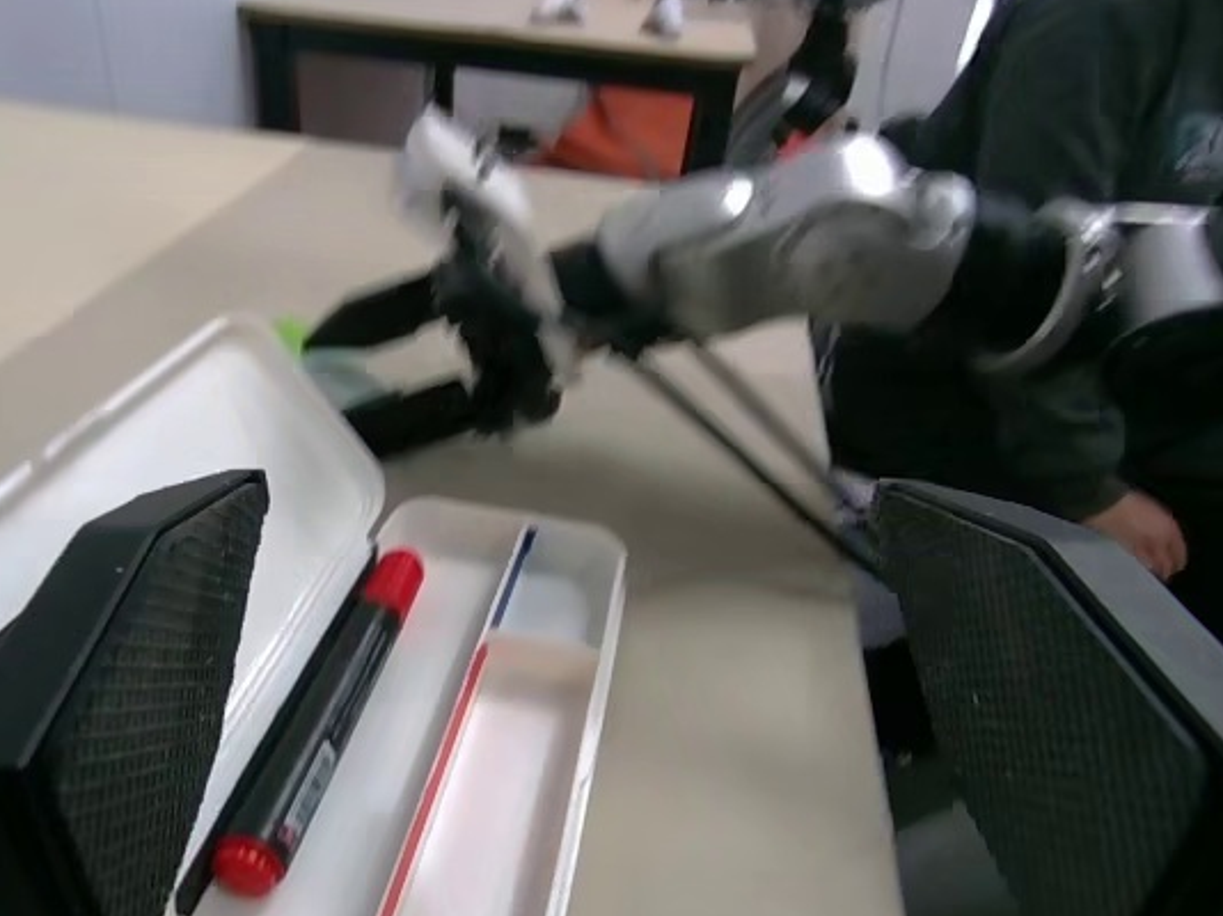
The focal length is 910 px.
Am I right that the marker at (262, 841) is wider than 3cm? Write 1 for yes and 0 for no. 0
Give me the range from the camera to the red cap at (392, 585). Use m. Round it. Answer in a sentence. Measured from the camera, the red cap at (392, 585) is 0.30m away.
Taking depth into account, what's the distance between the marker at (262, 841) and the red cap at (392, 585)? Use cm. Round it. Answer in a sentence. The 3D distance between the marker at (262, 841) and the red cap at (392, 585) comes to 10cm.
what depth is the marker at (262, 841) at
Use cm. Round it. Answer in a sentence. The camera is separated from the marker at (262, 841) by 22cm.
